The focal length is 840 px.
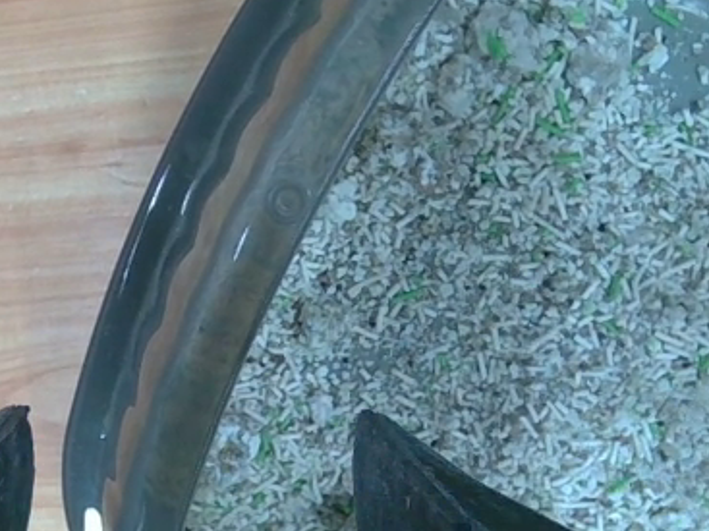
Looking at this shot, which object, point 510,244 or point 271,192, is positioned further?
point 510,244

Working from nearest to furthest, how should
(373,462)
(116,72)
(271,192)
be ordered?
(373,462), (271,192), (116,72)

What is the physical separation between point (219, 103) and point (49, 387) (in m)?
0.146

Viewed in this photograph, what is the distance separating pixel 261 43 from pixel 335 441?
142 mm

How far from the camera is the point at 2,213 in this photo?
0.262 metres

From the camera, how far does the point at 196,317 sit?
15.8 cm

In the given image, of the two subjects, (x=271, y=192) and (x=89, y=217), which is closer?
(x=271, y=192)

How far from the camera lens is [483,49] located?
0.844ft

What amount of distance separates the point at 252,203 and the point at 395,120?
0.365 ft

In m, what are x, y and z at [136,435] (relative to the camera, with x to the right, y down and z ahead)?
(-0.044, 0.034, 0.160)

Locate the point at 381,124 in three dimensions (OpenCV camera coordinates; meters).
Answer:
(0.007, -0.042, 0.258)

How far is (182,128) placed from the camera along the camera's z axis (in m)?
0.172

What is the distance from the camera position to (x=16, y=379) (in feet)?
0.876

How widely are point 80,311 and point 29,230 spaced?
0.104 feet

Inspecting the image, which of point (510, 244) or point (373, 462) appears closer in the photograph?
point (373, 462)

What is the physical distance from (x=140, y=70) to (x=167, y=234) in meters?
0.117

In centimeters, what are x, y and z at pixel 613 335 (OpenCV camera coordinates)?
(7.7, 2.2, 27.1)

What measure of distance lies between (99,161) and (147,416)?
129 mm

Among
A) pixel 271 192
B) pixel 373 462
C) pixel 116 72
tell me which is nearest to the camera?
pixel 373 462

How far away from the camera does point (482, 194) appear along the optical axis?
26.9cm

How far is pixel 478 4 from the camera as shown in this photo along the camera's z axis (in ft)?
0.837

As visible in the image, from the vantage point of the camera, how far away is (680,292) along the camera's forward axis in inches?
10.84

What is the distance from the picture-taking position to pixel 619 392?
0.884ft
